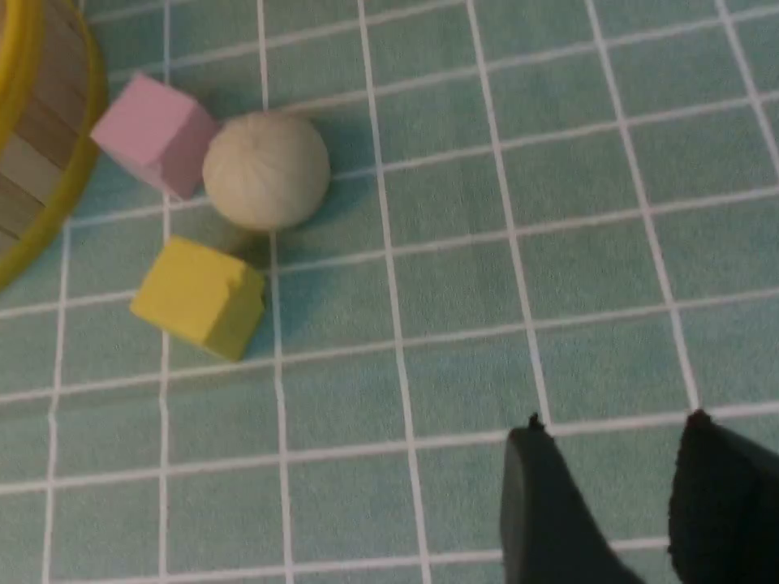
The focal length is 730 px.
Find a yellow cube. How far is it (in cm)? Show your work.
Position in the image: (200, 296)
Endpoints: (150, 271), (258, 321)
Apparent span = √((258 − 150)² + (321 − 271)²) = 119 px
Real span ≈ 4.7 cm
Depth = focal length × real span / apparent span = 730 × 4.7 / 119 = 28.8 cm
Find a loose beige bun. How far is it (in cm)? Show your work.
Position in the image: (267, 170)
Endpoints: (204, 183), (328, 158)
Apparent span = √((328 − 204)² + (183 − 158)²) = 126 px
Real span ≈ 5.1 cm
Depth = focal length × real span / apparent span = 730 × 5.1 / 126 = 29.5 cm
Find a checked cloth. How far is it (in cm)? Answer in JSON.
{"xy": [600, 243], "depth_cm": 27.7}
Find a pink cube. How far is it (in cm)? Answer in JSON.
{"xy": [153, 133], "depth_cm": 30.5}
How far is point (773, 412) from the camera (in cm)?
24.3
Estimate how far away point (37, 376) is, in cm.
31.9
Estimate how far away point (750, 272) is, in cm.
26.0
